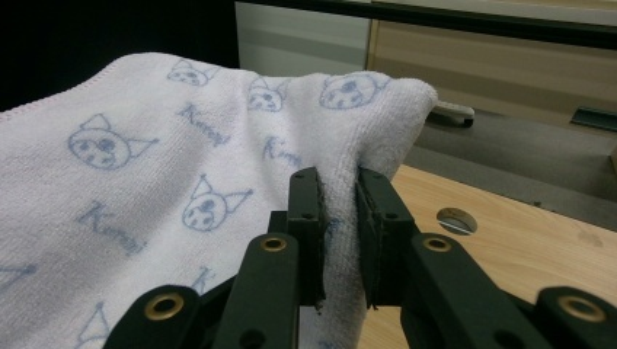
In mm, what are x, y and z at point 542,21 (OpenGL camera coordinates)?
(724, 474, -971)

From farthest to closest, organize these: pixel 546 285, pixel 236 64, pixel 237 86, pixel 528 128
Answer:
pixel 528 128, pixel 236 64, pixel 546 285, pixel 237 86

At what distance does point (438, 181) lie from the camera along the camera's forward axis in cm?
46.8

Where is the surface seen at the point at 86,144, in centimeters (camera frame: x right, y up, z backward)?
(-7.6, 1.0, -10.7)

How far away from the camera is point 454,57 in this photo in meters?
1.237

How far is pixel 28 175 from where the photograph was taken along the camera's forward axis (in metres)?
0.097

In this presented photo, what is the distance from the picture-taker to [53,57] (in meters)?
0.877

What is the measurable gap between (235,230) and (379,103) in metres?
0.059

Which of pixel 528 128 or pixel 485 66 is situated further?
pixel 528 128

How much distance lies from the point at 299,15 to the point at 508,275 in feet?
4.316

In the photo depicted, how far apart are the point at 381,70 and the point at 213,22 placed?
73.7 cm

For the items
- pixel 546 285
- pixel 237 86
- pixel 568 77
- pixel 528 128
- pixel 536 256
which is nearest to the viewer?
pixel 237 86

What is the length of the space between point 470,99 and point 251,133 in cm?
139.4

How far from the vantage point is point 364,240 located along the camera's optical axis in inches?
3.32

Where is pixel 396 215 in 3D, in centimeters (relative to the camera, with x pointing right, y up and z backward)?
(2.1, -1.0, -7.5)

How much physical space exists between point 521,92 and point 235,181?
1405 millimetres

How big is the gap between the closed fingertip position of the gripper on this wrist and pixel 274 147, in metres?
0.028

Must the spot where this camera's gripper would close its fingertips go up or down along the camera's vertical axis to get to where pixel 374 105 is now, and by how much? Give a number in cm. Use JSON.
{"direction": "up", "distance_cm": 2.8}

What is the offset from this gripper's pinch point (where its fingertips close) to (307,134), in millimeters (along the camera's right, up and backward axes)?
(-9, 21, -3)

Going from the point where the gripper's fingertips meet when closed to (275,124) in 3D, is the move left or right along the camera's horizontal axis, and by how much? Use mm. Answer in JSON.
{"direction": "left", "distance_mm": 22}

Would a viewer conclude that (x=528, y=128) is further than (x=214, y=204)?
Yes

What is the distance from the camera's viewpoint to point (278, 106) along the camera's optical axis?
0.455 feet

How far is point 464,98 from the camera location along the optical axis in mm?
1307

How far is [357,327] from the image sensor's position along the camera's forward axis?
0.284ft

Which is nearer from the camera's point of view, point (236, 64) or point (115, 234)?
point (115, 234)

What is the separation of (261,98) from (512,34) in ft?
3.779

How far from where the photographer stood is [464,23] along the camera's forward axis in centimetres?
104.5
